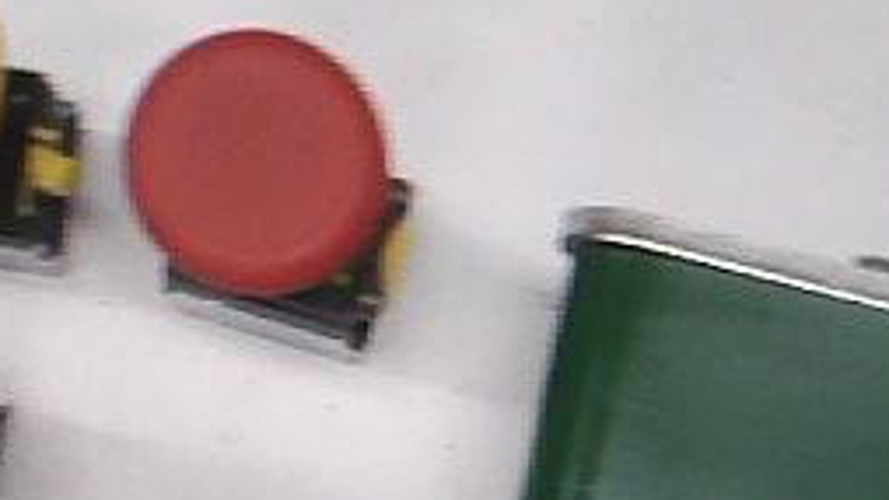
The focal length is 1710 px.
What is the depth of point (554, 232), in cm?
32.0
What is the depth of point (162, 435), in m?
0.317
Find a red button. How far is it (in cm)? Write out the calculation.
Position in the image: (260, 148)
Endpoints: (198, 43), (317, 281)
Size in the image = √((317 − 198)² + (281 − 43)²) = 266 px
Real size ≈ 3.9 cm
Distance from the camera = focal length × real size ÷ size in the image = 1710 × 3.9 ÷ 266 = 25.1 cm
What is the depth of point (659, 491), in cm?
24.7
